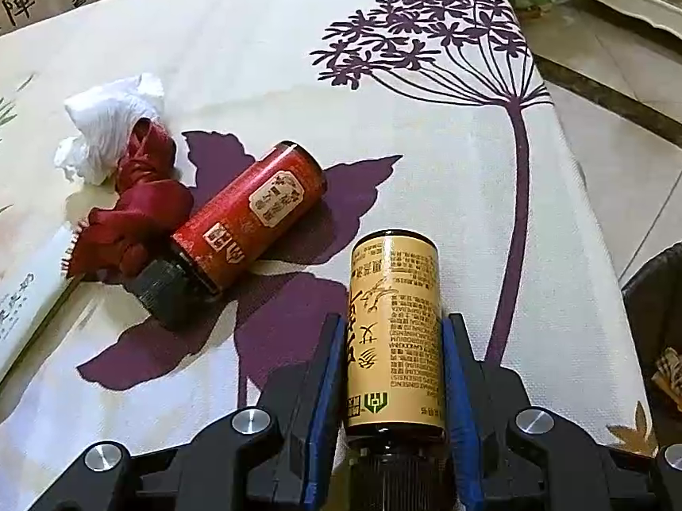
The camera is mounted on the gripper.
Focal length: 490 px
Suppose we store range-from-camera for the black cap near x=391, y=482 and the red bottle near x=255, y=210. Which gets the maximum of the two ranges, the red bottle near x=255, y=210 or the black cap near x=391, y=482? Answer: the red bottle
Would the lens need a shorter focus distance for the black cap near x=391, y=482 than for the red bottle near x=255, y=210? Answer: yes
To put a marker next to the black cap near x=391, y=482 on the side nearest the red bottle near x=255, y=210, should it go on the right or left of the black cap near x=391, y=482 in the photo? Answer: left
